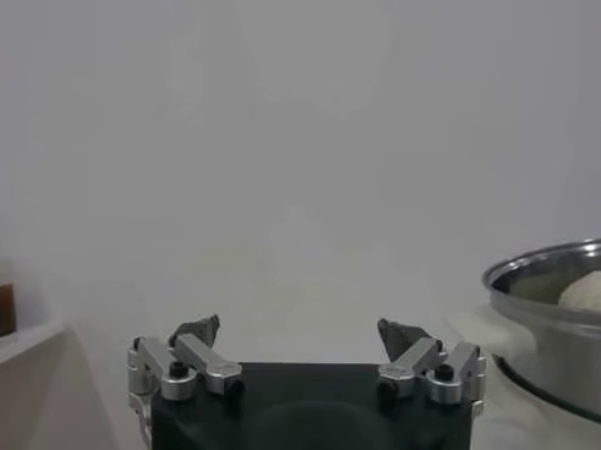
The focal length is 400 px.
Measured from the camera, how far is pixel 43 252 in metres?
0.672

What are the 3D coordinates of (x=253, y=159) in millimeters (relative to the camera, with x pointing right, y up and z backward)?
(-77, 107, -658)

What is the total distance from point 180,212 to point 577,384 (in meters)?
0.565

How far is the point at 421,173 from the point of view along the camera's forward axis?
2.164 ft

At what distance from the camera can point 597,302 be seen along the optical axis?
15.35 inches

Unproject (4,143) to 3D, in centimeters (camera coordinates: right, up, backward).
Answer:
(-50.2, 13.8, -65.6)

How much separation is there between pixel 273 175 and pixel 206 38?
9.65 inches

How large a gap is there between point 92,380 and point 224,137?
0.488 m

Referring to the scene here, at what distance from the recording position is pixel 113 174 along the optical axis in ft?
2.167

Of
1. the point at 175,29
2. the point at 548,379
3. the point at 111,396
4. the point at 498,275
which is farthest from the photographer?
the point at 111,396

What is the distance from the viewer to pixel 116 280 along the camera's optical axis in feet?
2.222

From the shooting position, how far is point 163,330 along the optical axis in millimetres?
686

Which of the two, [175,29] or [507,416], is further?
[175,29]

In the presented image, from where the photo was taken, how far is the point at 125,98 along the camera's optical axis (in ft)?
2.132

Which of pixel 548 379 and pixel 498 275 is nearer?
pixel 548 379

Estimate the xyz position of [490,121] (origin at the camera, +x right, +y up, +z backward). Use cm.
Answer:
(30.3, 16.5, -65.4)

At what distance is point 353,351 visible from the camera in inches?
27.07

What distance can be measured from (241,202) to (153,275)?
0.197 m

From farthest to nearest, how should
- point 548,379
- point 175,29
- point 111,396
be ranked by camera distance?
point 111,396 → point 175,29 → point 548,379

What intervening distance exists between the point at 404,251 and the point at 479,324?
328mm

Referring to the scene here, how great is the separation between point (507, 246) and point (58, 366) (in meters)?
0.799

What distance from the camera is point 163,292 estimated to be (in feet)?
2.229
